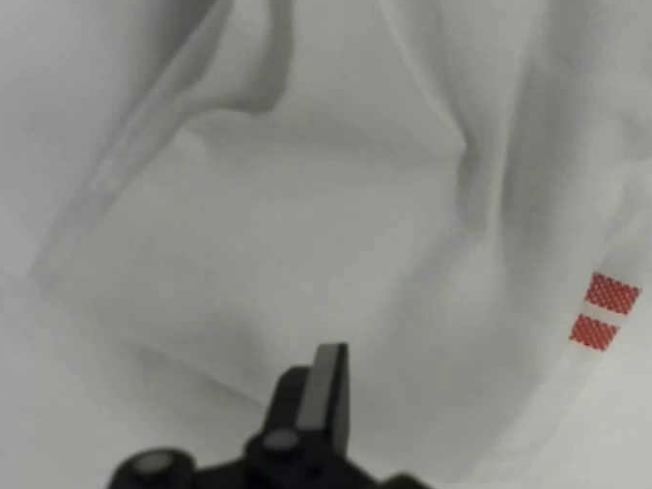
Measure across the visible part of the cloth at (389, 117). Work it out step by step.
True size: about 15.9 cm
Edges: (215, 9), (650, 280)
Apparent size = sqrt((650 - 215)^2 + (280 - 9)^2) = 513 px
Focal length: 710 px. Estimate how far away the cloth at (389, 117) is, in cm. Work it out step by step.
Depth = focal length * true size / apparent size = 710 * 15.9 / 513 = 22.0 cm
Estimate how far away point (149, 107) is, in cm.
18.5
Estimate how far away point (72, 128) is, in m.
0.185
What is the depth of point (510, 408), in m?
0.253
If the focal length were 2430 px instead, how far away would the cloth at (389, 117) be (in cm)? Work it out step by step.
Depth = focal length * true size / apparent size = 2430 * 15.9 / 513 = 75.3 cm
